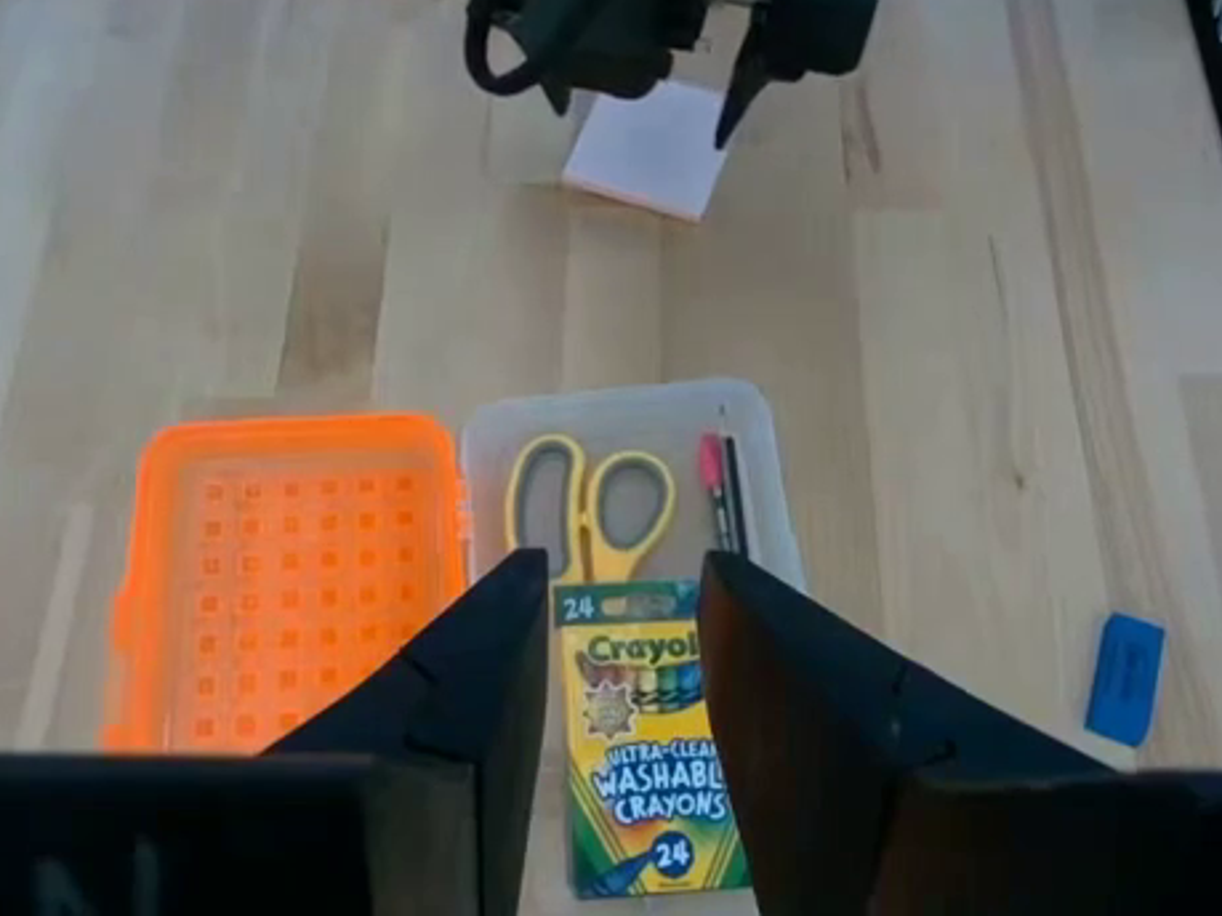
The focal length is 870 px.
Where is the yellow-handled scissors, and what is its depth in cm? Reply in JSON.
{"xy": [613, 555], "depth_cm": 36.9}
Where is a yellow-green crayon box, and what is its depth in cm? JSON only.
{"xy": [656, 845], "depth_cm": 30.8}
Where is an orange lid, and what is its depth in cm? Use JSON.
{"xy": [294, 560], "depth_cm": 38.0}
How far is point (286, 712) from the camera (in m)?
0.36
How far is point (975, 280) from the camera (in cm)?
41.5
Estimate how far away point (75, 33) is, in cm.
50.9
